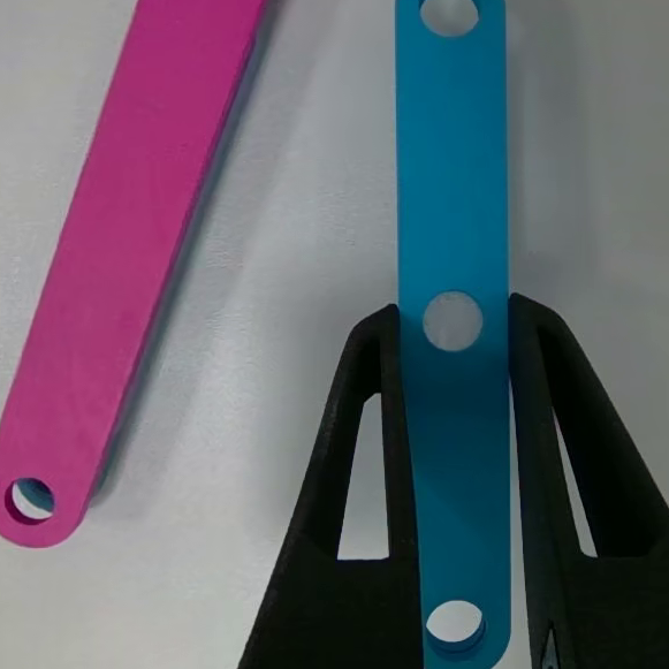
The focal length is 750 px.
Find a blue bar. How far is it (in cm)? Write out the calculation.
Position in the image: (451, 166)
Endpoints: (401, 317), (507, 315)
Size in pixels = √((507 − 401)² + (317 − 315)²) = 106 px
Physical size ≈ 1.8 cm
Distance = focal length × physical size ÷ size in pixels = 750 × 1.8 ÷ 106 = 12.7 cm
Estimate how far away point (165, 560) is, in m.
0.15
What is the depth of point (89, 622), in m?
0.16
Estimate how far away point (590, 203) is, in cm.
14.0
